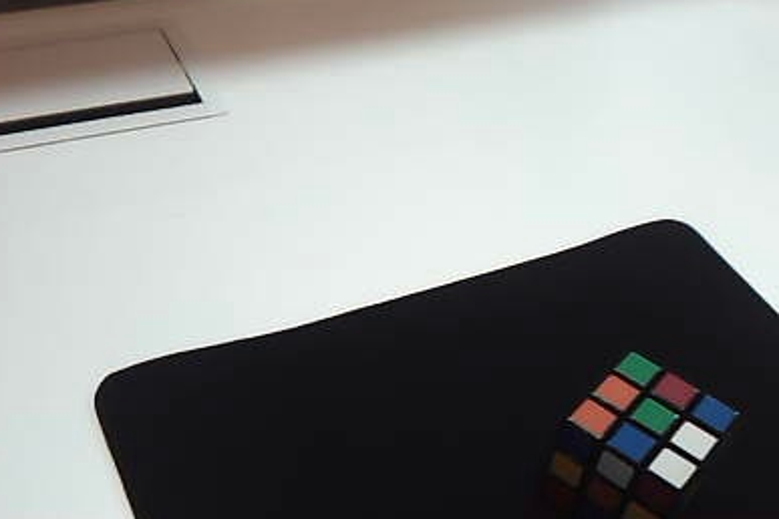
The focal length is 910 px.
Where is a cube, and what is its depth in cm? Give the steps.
Pixel: (635, 445)
Edge pixels: (571, 416), (691, 489)
Size in pixels = √((691 − 571)² + (489 − 416)²) = 140 px
Real size ≈ 5.7 cm
Distance = focal length × real size ÷ size in pixels = 910 × 5.7 ÷ 140 = 37.0 cm
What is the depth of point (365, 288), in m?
0.508
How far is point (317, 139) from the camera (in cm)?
59.1
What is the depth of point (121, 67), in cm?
61.6
